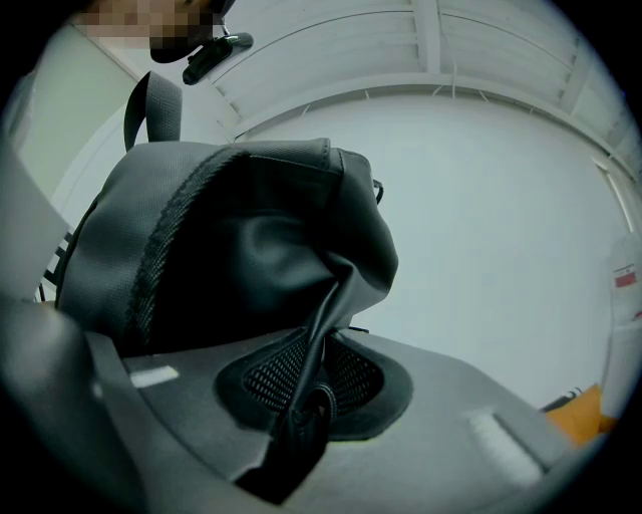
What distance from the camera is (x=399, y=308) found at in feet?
1.456

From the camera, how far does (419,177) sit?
1.824 ft

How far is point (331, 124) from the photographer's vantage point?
88.3 cm

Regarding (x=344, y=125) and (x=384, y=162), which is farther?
(x=344, y=125)

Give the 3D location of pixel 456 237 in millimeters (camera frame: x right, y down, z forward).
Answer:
(493, -63, 437)

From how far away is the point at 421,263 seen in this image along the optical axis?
0.461 m

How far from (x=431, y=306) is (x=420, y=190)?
46.0 centimetres

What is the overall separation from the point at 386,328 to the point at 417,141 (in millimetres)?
921

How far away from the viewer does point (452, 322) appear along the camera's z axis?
1.204ft

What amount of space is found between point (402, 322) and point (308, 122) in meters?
1.449

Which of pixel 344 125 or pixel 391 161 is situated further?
pixel 344 125

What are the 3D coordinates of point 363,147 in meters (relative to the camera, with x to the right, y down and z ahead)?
(0.236, -0.594, 0.715)

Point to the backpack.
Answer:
[241,241]

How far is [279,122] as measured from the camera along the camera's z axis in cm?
117.5

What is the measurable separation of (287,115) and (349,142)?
899 millimetres

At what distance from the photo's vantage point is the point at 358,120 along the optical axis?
81.0 cm

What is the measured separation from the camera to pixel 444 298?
40.0 cm
